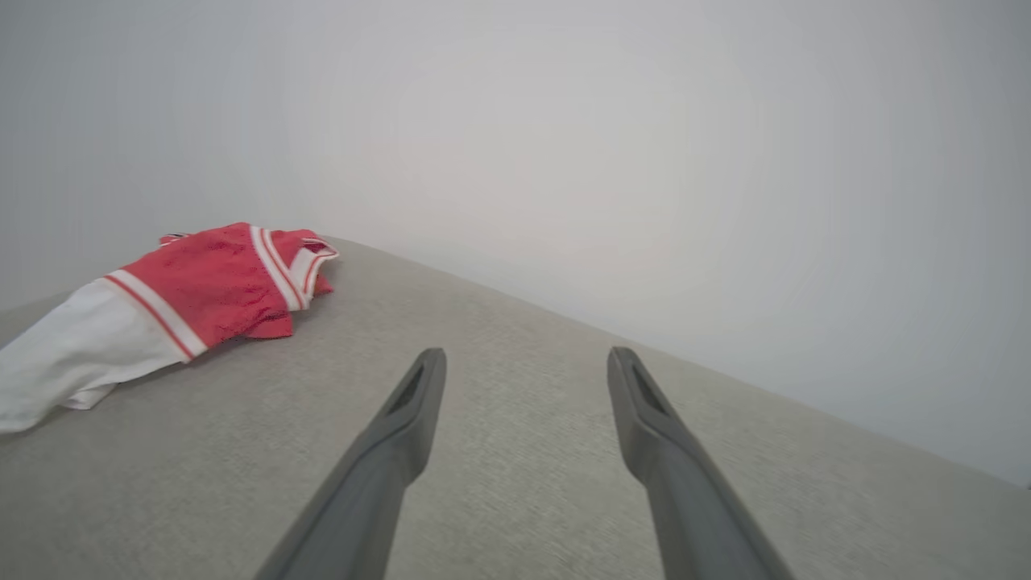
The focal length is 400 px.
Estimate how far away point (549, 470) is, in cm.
23.6
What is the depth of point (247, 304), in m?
0.306
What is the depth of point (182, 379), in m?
0.276
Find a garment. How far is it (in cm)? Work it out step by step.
Pixel: (216, 288)
Edges: (139, 260), (175, 361)
Span in the image = √((175 - 139)² + (361 - 260)²) = 107 px
Actual span ≈ 7.7 cm
Depth = focal length × actual span / span in the image = 400 × 7.7 / 107 = 28.8 cm
